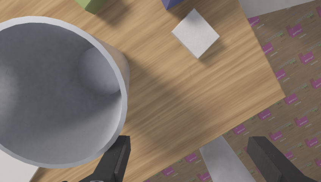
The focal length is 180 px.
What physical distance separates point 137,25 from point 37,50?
100 millimetres

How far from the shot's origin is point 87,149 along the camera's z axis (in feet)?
0.390

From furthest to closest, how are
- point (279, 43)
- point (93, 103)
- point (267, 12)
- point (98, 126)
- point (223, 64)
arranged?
point (279, 43), point (267, 12), point (223, 64), point (93, 103), point (98, 126)

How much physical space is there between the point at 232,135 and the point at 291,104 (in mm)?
382

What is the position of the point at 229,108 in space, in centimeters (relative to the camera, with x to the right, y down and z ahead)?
(8.5, 2.2, 22.3)

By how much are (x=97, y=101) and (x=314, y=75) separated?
124.0cm

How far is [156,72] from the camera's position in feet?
0.685

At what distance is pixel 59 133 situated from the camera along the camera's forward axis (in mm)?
136

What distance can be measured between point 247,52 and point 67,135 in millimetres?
199

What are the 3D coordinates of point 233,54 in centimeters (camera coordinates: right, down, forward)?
(8.3, -4.2, 20.6)

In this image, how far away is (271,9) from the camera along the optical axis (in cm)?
69.4

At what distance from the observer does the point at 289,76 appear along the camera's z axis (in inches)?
39.58

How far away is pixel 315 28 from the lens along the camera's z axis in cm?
94.5

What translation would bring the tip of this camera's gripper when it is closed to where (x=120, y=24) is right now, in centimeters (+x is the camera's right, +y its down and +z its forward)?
(-6.3, -10.8, 6.8)

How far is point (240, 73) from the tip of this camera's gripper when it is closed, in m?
0.127

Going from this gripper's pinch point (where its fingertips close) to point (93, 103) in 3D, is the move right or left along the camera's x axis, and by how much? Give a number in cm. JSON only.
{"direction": "left", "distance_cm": 8.9}

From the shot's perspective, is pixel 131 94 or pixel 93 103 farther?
pixel 131 94

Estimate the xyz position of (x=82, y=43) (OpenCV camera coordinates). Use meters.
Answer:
(-0.071, -0.043, 0.166)

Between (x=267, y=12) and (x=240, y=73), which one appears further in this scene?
(x=267, y=12)

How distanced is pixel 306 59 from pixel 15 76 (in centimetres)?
125.2

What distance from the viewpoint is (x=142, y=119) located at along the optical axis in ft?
0.732

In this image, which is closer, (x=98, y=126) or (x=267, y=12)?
(x=98, y=126)

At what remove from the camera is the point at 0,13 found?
0.616ft

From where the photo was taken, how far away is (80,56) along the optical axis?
197 millimetres

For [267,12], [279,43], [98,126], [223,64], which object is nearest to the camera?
[98,126]

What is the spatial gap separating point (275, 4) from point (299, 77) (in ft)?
1.825
